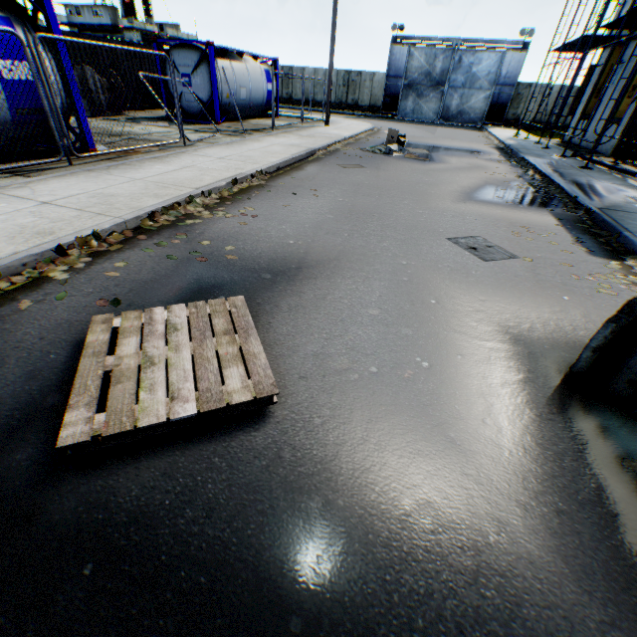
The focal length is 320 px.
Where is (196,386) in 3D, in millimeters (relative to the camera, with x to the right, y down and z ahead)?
(-938, 525, 2451)

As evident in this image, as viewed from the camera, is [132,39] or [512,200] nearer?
[512,200]

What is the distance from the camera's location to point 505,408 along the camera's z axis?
2.49 m

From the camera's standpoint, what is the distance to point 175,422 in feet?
6.89

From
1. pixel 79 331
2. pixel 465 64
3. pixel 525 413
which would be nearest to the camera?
pixel 525 413

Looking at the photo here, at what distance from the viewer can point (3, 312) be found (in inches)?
119

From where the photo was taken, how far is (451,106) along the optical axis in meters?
30.5

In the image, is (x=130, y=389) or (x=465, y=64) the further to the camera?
(x=465, y=64)

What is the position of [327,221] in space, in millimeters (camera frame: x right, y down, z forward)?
(170, -1746, 5730)

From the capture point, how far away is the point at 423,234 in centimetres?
553

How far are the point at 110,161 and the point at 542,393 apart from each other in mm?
9340

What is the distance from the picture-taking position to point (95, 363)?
92.4 inches

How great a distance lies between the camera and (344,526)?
68.4 inches

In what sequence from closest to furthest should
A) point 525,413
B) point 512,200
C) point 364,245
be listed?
point 525,413 < point 364,245 < point 512,200

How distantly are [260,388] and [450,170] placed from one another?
439 inches

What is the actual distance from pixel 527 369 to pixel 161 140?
11988 millimetres

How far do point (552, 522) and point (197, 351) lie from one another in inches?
101

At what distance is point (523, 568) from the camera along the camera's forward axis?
163 centimetres

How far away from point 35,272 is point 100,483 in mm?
2975

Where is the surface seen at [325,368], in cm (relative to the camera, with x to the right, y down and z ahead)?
(6, 43, 271)

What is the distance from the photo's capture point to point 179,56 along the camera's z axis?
46.6 feet

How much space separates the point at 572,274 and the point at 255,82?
1891cm
